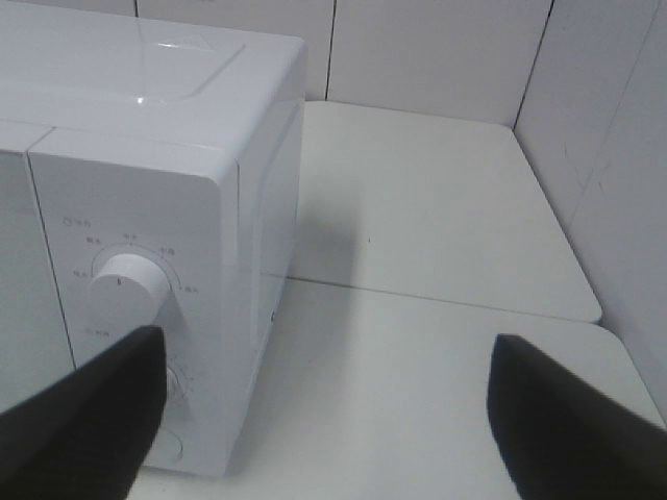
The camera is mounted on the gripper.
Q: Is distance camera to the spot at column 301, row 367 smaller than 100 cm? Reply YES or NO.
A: YES.
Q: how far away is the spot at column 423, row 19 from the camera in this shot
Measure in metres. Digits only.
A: 0.919
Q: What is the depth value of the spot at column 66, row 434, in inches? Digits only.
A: 3.1
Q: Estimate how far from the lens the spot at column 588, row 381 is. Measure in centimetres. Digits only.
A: 9.0
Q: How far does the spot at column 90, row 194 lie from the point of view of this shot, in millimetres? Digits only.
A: 255
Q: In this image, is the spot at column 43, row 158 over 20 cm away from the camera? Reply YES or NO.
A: YES.
